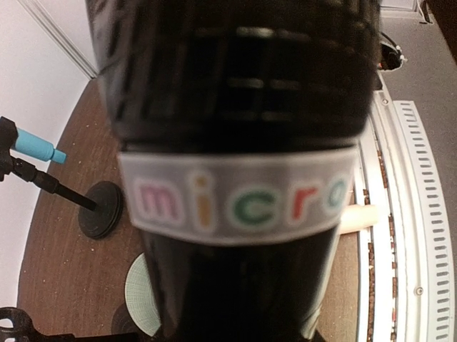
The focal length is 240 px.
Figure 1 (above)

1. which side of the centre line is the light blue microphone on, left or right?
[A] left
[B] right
A
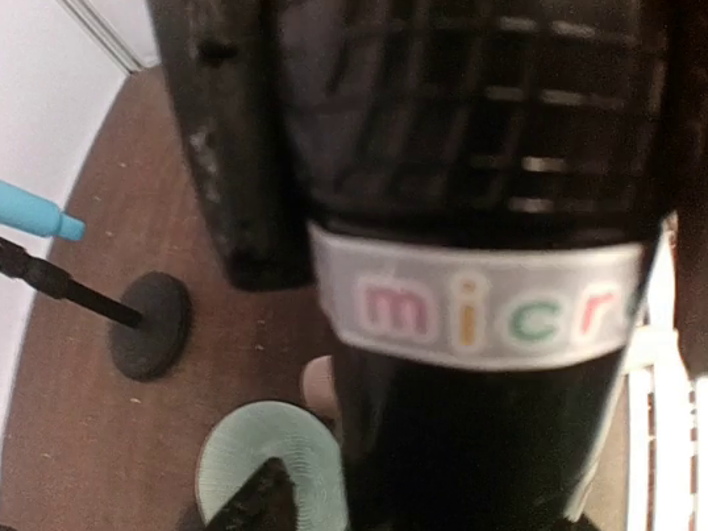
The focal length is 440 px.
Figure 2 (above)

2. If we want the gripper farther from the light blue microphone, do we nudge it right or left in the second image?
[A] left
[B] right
B
